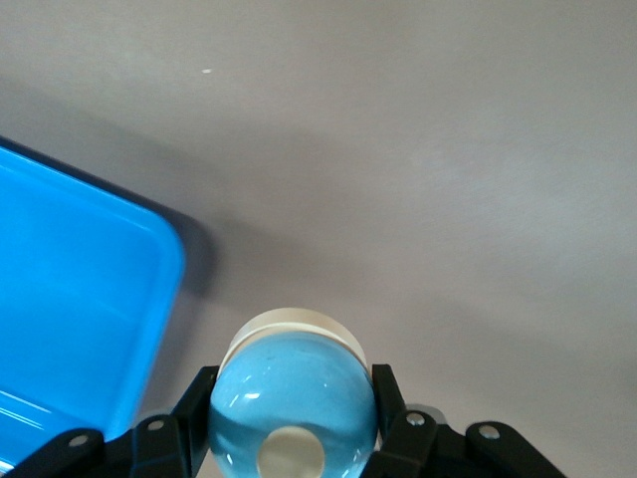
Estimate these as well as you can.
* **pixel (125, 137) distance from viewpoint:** 29.0cm
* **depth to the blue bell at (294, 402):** 11.4cm
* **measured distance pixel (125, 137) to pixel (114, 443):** 24.2cm
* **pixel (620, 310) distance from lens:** 27.9cm
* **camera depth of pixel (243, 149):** 28.3cm
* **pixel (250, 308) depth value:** 30.6cm
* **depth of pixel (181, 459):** 9.1cm
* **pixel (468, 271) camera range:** 28.5cm
